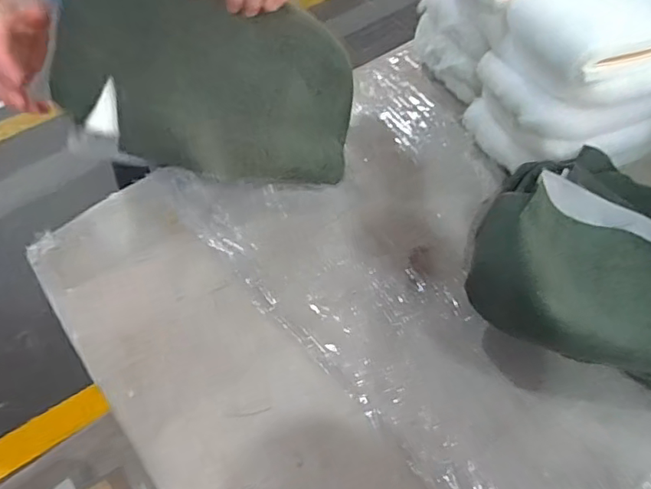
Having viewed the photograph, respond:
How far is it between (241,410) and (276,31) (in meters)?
0.510

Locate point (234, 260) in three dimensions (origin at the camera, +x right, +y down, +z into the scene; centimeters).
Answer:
(-14.4, 2.9, 89.6)

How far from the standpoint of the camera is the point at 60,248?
0.958 meters

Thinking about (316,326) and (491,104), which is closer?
(316,326)

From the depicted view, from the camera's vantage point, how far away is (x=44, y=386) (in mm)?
1619

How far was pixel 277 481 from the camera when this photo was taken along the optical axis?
2.221 ft

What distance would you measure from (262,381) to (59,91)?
422mm

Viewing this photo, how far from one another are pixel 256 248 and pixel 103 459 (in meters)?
0.946

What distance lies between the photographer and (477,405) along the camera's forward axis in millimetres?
705

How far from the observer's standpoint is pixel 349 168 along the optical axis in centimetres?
100.7

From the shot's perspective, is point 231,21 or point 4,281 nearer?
point 231,21

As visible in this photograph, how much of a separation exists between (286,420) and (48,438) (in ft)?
3.704

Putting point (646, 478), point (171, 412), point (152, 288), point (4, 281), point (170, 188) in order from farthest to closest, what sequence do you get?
1. point (4, 281)
2. point (170, 188)
3. point (152, 288)
4. point (171, 412)
5. point (646, 478)

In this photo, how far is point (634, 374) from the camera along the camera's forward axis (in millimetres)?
676

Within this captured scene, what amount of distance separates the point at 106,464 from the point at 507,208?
4.269ft

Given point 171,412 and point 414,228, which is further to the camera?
point 414,228

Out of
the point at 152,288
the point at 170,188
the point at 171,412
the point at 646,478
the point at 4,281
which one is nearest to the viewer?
the point at 646,478

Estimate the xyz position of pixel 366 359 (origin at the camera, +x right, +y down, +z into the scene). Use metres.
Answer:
(0.060, 0.167, 0.759)

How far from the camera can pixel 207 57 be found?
693 millimetres

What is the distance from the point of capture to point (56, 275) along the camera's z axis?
0.913 metres

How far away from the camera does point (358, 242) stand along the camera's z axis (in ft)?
2.948

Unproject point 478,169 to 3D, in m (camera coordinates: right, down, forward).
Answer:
(0.280, -0.136, 0.964)

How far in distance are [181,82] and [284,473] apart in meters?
0.499
